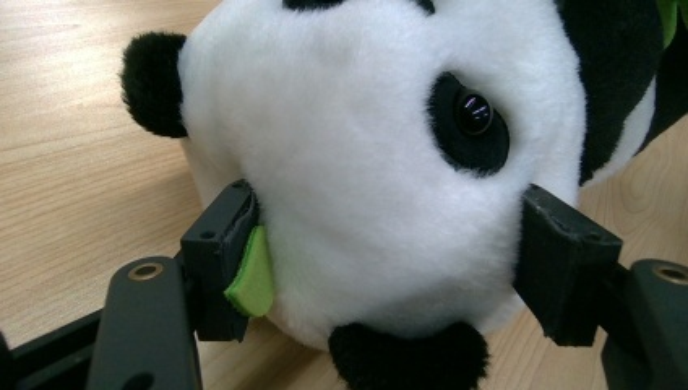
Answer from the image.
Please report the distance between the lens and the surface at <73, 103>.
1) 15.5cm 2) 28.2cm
1) 15.5cm
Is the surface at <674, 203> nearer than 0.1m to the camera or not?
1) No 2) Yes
1) No
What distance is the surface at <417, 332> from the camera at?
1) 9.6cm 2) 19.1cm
1) 9.6cm
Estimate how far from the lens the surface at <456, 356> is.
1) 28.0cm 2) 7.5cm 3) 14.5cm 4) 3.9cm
2) 7.5cm
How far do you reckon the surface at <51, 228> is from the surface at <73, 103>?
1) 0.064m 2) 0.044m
1) 0.064m
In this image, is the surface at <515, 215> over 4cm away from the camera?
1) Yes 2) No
1) Yes
